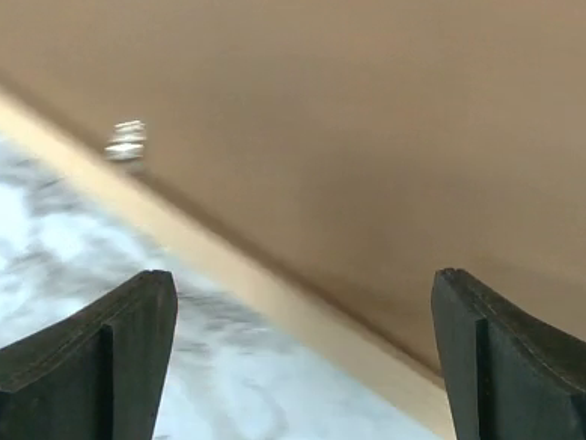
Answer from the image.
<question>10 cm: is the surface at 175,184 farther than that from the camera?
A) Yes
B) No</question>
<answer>A</answer>
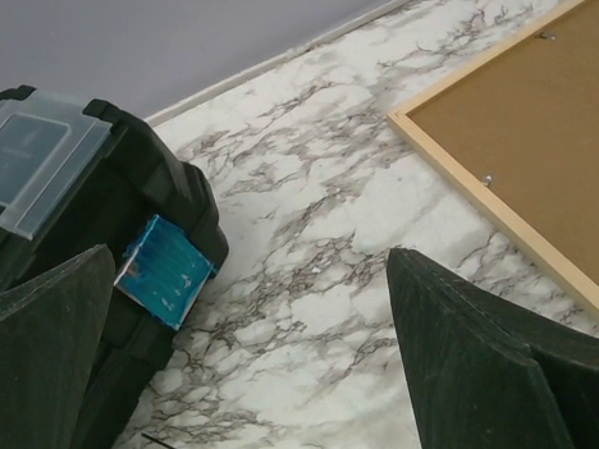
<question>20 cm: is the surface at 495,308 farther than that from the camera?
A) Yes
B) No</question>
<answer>B</answer>
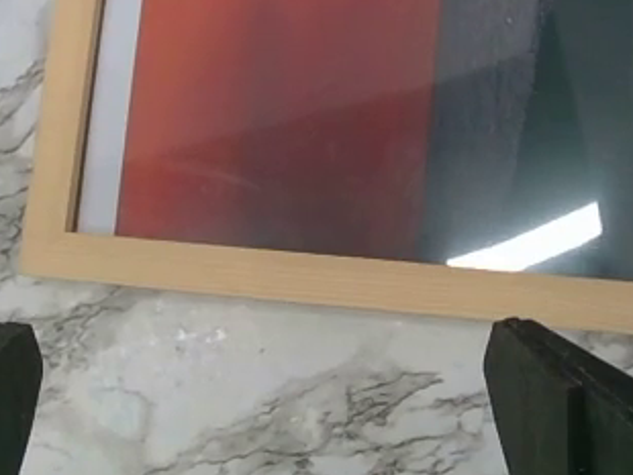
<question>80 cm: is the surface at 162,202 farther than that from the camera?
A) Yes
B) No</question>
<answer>B</answer>
